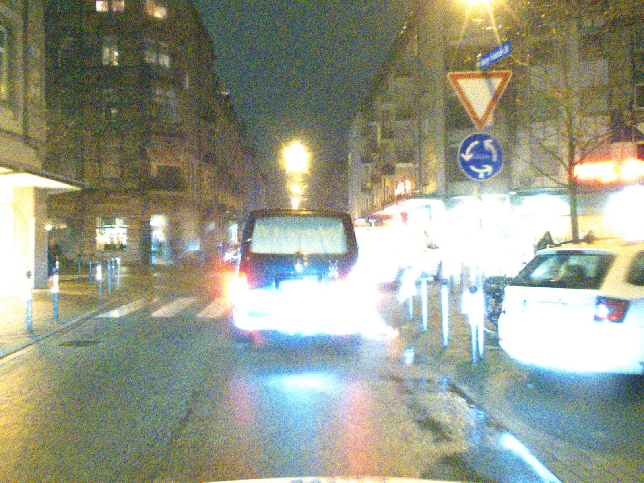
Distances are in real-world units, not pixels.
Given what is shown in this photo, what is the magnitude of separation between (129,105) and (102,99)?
4997mm

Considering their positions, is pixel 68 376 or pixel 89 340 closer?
pixel 68 376

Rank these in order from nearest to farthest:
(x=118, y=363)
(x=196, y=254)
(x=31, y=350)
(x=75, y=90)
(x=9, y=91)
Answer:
(x=118, y=363), (x=31, y=350), (x=9, y=91), (x=75, y=90), (x=196, y=254)

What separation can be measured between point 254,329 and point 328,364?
3.54 feet

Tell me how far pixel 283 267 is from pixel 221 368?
1.55 metres

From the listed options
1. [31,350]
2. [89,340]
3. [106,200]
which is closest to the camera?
[31,350]

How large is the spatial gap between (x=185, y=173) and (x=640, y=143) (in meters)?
28.9

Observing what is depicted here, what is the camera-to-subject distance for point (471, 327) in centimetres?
801

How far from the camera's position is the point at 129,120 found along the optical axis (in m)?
41.5

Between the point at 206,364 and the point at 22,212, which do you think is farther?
the point at 22,212

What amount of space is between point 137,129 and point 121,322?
104ft

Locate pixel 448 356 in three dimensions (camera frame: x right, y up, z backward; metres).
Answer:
(1.65, -1.42, -8.50)

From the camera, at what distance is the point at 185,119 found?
45911mm

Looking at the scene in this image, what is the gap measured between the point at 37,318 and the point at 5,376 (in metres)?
3.68

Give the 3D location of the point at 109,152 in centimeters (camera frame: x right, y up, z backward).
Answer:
(-1375, 547, -4175)

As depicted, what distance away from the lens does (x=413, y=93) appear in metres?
8.39

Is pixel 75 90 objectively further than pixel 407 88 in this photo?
Yes

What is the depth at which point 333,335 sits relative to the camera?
873 centimetres

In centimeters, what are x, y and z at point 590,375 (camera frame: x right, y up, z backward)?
(257, -122, -631)

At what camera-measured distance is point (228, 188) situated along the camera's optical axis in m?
74.7

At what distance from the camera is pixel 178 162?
140 feet

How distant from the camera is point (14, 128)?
59.0ft

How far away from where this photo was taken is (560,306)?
644 centimetres
